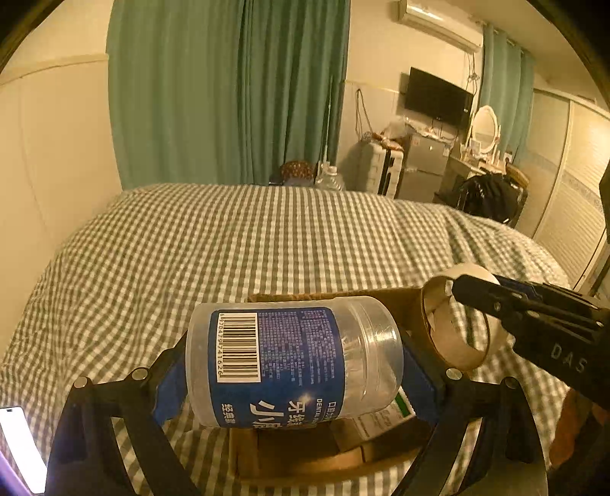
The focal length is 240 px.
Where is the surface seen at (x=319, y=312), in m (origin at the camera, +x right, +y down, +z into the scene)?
(0.010, 0.022, 0.099)

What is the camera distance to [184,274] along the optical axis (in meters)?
0.387

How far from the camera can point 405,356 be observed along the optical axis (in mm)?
88

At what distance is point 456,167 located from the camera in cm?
164.0

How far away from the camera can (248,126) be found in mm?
1868

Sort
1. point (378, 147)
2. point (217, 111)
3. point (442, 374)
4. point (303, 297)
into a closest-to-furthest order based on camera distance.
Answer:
point (442, 374) → point (303, 297) → point (217, 111) → point (378, 147)

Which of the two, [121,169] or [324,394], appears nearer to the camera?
[324,394]

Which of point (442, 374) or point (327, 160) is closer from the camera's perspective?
point (442, 374)

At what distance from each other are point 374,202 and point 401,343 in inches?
21.65

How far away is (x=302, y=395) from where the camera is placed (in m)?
0.078

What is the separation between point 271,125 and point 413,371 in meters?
2.274

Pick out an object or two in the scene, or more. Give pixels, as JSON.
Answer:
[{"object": "clear jar", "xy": [294, 363]}]

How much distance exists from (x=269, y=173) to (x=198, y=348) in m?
2.330

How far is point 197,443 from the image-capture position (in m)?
0.181

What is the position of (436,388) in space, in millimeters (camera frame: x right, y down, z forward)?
(50, 46, 64)

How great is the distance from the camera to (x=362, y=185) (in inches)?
72.88

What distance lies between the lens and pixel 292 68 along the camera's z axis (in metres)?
1.594
